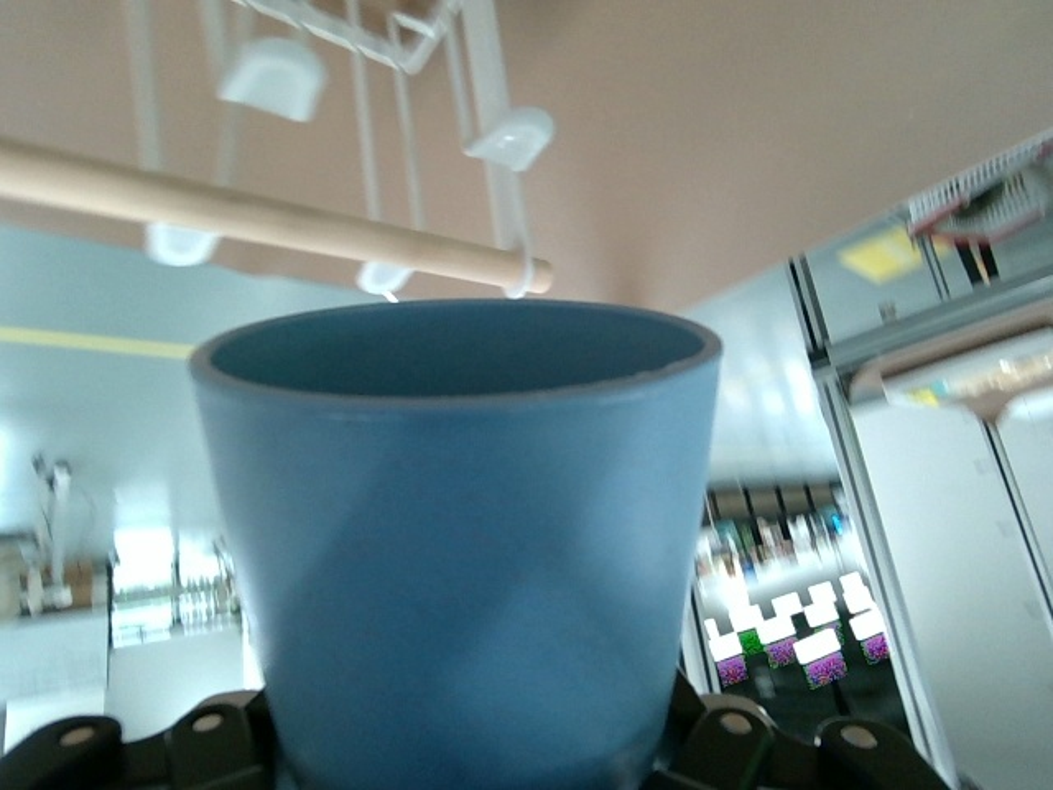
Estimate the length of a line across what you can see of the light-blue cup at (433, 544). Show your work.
Actual size: about 6.8 cm
Endpoints: (231, 544), (691, 544)
Size in the image = 691 - 231 = 460 px
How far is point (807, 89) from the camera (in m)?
0.43
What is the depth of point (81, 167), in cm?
16.2
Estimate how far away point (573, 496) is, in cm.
7.9
